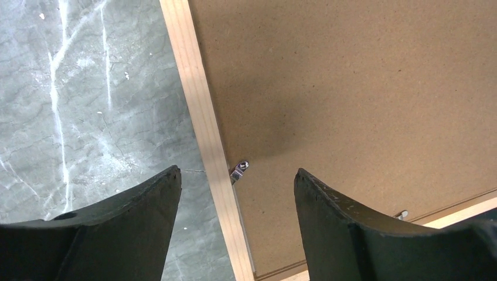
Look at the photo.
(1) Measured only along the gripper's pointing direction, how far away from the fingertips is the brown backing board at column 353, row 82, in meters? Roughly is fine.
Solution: 0.07 m
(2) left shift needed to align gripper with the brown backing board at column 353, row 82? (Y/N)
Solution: N
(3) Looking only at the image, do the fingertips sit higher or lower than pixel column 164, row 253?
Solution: higher
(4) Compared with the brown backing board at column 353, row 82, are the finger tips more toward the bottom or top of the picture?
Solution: bottom
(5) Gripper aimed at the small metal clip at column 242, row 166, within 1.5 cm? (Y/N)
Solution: N
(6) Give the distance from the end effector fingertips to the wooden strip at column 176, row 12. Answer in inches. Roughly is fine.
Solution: 4 in
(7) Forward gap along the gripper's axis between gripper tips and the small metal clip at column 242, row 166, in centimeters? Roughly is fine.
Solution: 2 cm
